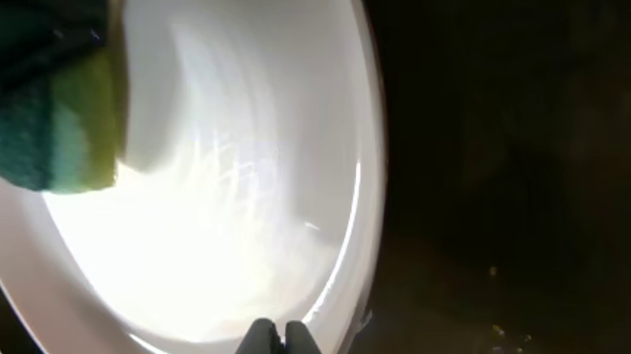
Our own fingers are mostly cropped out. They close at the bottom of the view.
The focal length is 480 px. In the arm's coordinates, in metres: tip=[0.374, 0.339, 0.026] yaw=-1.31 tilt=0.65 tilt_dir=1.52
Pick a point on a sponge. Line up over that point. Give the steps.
Sponge: pixel (47, 132)
Where the gripper would land: (334, 296)
Gap right in the image ≈ -0.081 m
Gap up in the image ≈ 0.034 m
Image right, in the arm's axes = (cos(yaw), sin(yaw)) = (cos(-1.31), sin(-1.31)) = (0.258, -0.966)
Image up, in the arm's axes = (-sin(yaw), cos(yaw)) = (0.966, 0.258)
Move = gap right × image right + gap up × image up = -0.081 × (0.258, -0.966) + 0.034 × (0.966, 0.258) = (0.012, 0.087) m
Goal = tip + move = (0.374, 0.339) + (0.012, 0.087) = (0.386, 0.426) m
Length of the move = √(0.012² + 0.087²) = 0.088 m
Lined up before the move (within 0.02 m)? 0.088 ≥ 0.02, so no
